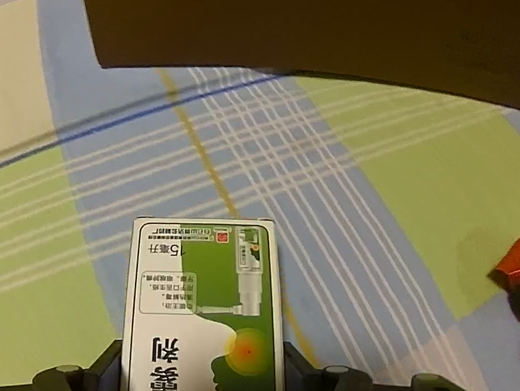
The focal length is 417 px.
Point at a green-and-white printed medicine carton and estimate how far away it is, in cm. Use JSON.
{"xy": [204, 343], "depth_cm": 13.6}
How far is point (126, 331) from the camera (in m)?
0.137
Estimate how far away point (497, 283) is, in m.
0.182
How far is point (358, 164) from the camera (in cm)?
21.2
